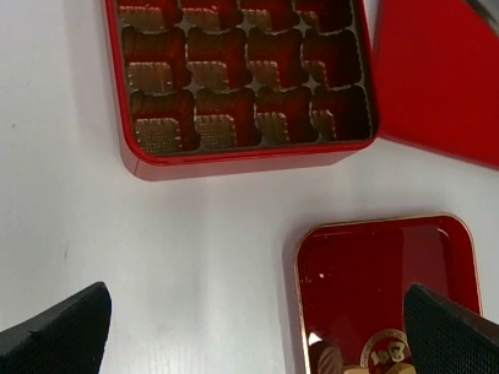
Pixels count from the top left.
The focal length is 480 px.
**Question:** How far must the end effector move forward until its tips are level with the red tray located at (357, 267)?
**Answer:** Approx. 0.153 metres.

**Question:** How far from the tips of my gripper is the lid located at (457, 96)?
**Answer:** Approx. 0.377 metres.

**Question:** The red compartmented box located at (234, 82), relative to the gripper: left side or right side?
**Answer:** Left.

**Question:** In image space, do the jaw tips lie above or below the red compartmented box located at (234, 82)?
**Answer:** Below.

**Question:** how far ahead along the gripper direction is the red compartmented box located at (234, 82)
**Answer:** Approx. 0.244 metres.

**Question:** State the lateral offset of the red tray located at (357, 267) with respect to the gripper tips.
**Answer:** Right: 0.079 metres.

